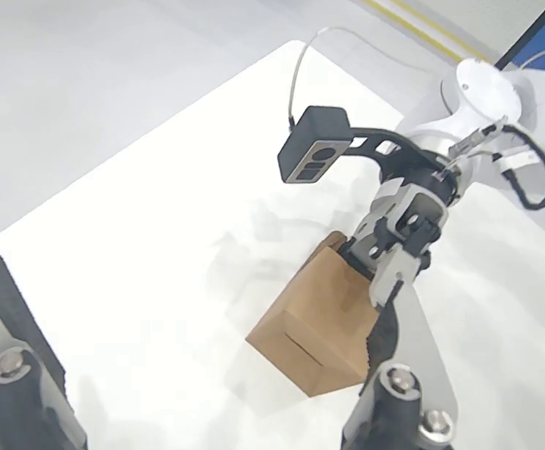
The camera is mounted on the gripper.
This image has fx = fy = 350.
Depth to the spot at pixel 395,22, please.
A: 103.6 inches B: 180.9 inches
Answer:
A: 103.6 inches
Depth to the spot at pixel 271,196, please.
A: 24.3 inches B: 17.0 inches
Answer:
B: 17.0 inches
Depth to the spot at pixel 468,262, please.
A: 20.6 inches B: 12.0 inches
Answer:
A: 20.6 inches
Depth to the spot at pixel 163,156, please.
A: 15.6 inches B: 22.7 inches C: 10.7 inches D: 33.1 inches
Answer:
A: 15.6 inches
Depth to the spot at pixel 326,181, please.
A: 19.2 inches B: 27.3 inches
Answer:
A: 19.2 inches
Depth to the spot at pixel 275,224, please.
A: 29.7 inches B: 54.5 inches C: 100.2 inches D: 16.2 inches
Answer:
D: 16.2 inches
